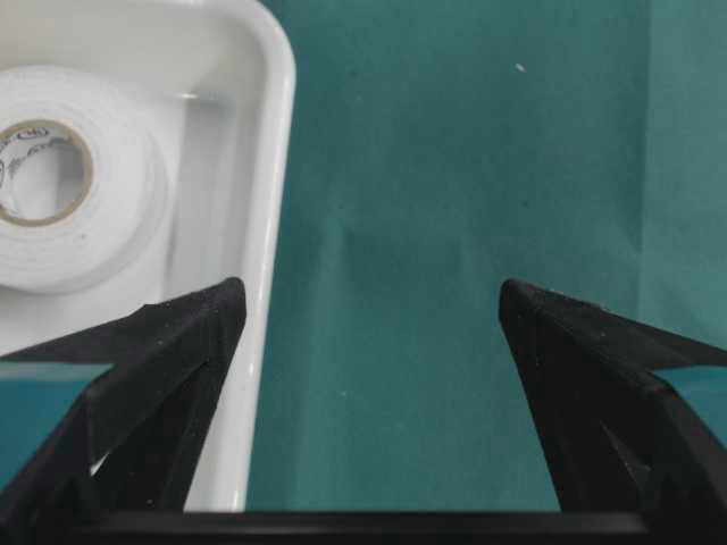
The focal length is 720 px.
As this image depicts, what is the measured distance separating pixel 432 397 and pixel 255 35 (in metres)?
0.137

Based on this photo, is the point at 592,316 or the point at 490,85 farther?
the point at 490,85

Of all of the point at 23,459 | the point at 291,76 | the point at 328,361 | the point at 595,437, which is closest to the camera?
the point at 23,459

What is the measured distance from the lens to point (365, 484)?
24.9 centimetres

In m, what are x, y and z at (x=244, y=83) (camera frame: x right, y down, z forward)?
(-0.037, -0.064, 0.252)

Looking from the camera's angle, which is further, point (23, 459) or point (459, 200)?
point (459, 200)

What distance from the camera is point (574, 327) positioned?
0.399 feet

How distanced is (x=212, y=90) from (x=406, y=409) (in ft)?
0.441

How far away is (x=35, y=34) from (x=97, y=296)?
9.3 centimetres

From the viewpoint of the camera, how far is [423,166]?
0.883 ft

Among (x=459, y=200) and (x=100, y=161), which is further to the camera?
(x=459, y=200)

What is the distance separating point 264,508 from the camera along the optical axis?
0.806 feet

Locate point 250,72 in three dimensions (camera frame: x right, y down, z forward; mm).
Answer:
(-34, -67, 245)

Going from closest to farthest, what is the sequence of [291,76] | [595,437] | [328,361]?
[595,437], [291,76], [328,361]

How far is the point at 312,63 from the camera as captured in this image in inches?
10.73

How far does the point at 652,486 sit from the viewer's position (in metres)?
0.092

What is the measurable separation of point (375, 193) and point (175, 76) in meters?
0.084

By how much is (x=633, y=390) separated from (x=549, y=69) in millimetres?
207

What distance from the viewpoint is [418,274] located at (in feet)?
0.861

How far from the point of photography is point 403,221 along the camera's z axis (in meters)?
0.265

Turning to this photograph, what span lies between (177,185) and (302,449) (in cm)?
10.3

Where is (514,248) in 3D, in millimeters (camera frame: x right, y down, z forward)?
(60, -7, 266)

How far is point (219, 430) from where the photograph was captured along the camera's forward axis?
21.1 centimetres
